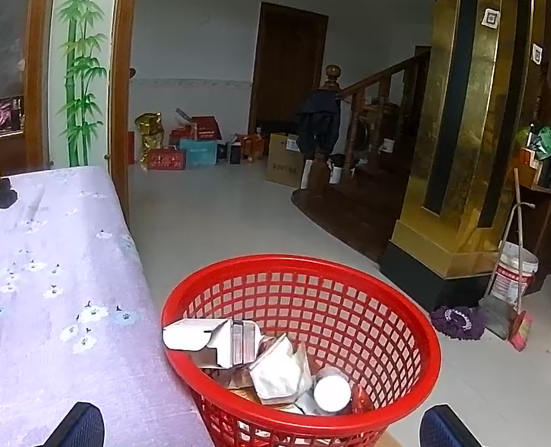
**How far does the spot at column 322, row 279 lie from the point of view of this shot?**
Roughly 36.8 centimeters.

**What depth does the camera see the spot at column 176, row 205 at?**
Close to 296.2 centimeters.

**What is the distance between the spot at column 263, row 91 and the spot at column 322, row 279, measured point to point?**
Somewhere around 469.7 centimeters.

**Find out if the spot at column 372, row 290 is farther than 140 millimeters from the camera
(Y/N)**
Y

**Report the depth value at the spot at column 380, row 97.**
Depth: 305.7 centimeters.

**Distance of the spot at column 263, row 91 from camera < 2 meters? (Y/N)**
N

